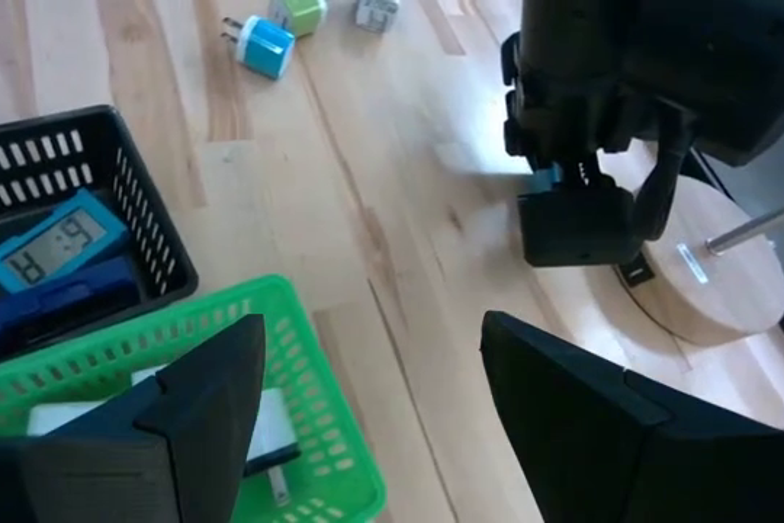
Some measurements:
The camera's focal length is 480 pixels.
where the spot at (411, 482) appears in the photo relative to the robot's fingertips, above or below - Below
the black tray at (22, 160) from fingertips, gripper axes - Left 6.7in, then up 0.7in, then forward 5.6in
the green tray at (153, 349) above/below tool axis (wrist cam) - Down 2.3in
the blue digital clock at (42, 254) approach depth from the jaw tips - 5.0in
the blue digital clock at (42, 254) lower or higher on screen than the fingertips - Higher
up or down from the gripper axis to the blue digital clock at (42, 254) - Down
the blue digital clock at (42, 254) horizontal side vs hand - Left
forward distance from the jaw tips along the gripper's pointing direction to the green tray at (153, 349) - 3.6in
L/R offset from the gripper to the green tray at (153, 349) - Left 3.8in
